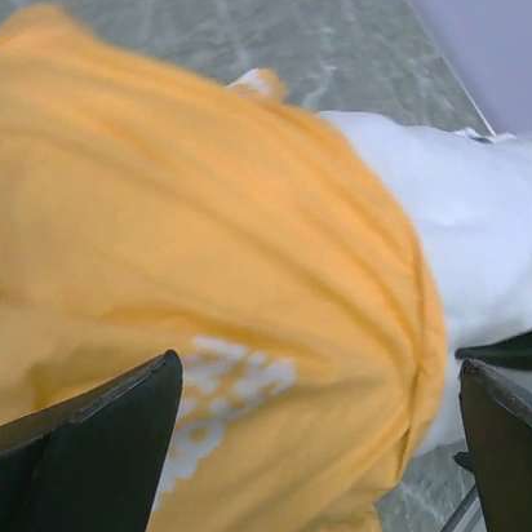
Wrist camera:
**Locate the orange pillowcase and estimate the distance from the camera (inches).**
x=186, y=253, 11 inches

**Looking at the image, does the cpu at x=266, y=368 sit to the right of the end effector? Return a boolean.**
not in this picture

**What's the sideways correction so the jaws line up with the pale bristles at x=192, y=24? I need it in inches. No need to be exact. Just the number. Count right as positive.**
no pale bristles in this image

